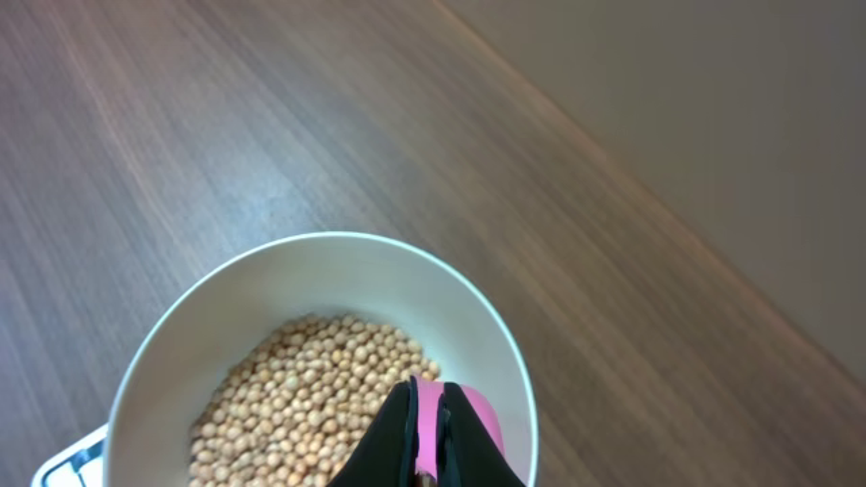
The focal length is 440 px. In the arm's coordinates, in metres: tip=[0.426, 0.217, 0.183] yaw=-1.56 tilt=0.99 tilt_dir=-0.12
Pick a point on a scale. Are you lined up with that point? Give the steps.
Scale: pixel (73, 467)
Going straight down, the gripper lands at: (363, 469)
Offset right in the image ≈ -0.149 m
Offset up in the image ≈ -0.003 m
Image right, in the arm's axes = (cos(yaw), sin(yaw)) = (cos(-1.56), sin(-1.56)) = (0.011, -1.000)
Image up, in the arm's axes = (-sin(yaw), cos(yaw)) = (1.000, 0.011)
Move = offset right × image right + offset up × image up = -0.149 × (0.011, -1.000) + (-0.003) × (1.000, 0.011) = (-0.005, 0.149) m
Target = tip + move = (0.426, 0.217) + (-0.005, 0.149) = (0.421, 0.366) m
Length of the move = √((-0.005)² + 0.149²) = 0.149 m
Lined up (within 0.02 m)? 0.149 ≥ 0.02, so no
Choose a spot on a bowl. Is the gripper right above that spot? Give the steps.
Bowl: pixel (332, 272)
Going straight down, the gripper lands at: (363, 469)
Offset right in the image ≈ -0.030 m
Offset up in the image ≈ 0.087 m
Image right, in the arm's axes = (cos(yaw), sin(yaw)) = (cos(-1.56), sin(-1.56)) = (0.011, -1.000)
Image up, in the arm's axes = (-sin(yaw), cos(yaw)) = (1.000, 0.011)
Move = offset right × image right + offset up × image up = -0.030 × (0.011, -1.000) + 0.087 × (1.000, 0.011) = (0.087, 0.031) m
Target = tip + move = (0.426, 0.217) + (0.087, 0.031) = (0.513, 0.248) m
Length of the move = √(0.087² + 0.031²) = 0.092 m
Lined up (within 0.02 m)? 0.092 ≥ 0.02, so no
